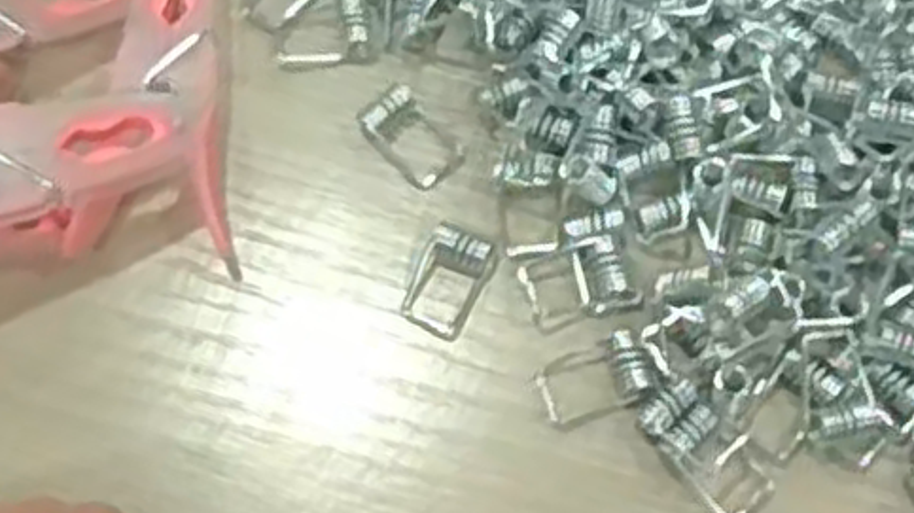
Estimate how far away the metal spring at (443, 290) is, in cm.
27.2
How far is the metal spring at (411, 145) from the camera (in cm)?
28.5
